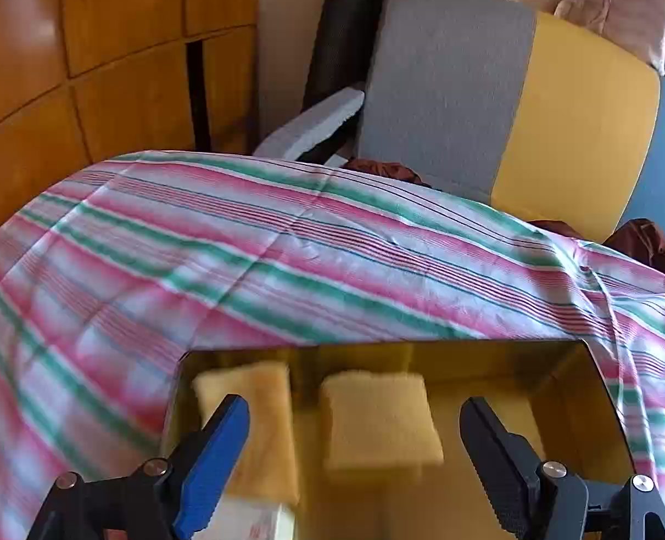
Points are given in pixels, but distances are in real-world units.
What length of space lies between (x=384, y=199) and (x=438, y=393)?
22.4 centimetres

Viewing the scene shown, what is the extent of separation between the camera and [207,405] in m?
0.163

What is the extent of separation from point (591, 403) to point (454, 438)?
104mm

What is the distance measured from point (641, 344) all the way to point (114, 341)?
529 millimetres

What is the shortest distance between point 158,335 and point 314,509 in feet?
0.586

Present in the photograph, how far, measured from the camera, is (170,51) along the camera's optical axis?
687mm

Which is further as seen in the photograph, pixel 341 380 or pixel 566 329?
pixel 566 329

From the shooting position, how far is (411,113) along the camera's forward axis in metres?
0.773

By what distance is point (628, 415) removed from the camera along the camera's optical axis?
18.3 centimetres

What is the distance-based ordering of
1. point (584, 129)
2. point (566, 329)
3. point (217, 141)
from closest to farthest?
point (566, 329) → point (584, 129) → point (217, 141)

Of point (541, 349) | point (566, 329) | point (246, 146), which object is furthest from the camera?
point (246, 146)

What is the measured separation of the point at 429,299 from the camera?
28.1cm

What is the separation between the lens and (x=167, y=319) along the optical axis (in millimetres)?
257

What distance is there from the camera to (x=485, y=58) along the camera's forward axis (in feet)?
2.075

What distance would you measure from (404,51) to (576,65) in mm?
432

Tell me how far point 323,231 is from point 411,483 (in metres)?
0.245

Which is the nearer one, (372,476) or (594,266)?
(372,476)

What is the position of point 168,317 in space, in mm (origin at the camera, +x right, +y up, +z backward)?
(-138, -37, -258)

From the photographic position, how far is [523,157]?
27.82 inches

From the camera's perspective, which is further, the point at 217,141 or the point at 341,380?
the point at 217,141

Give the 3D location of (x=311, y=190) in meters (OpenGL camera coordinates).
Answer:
(-0.025, 0.092, -0.382)

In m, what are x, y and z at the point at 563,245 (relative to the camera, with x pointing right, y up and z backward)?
(0.313, 0.042, -0.381)

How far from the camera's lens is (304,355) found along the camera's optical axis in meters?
0.190
